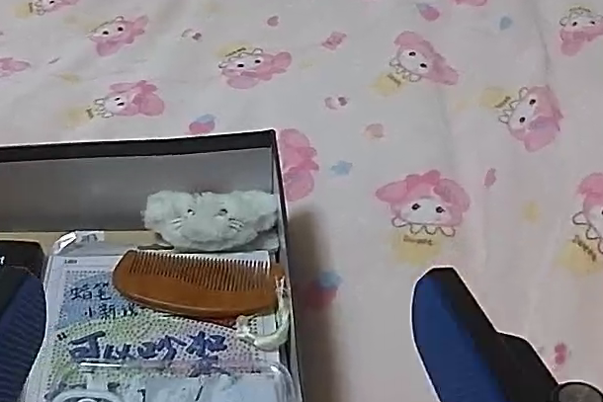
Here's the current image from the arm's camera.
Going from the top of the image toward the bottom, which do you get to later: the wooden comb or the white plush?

the wooden comb

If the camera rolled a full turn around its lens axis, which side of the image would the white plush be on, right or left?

left

